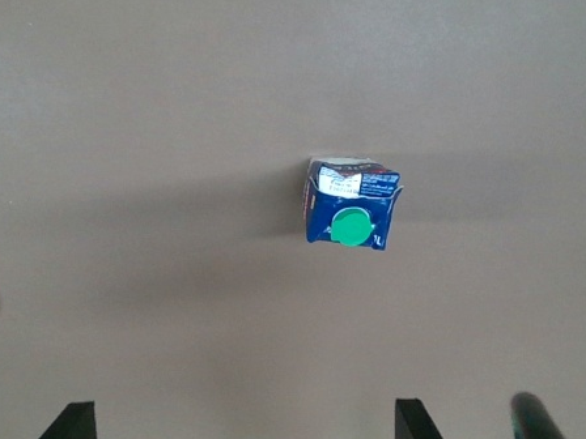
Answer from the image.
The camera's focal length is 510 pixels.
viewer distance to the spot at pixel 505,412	674 millimeters
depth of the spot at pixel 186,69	599 millimeters
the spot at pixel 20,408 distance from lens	715 millimeters
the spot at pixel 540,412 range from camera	187 millimeters
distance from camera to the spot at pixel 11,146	629 millimeters
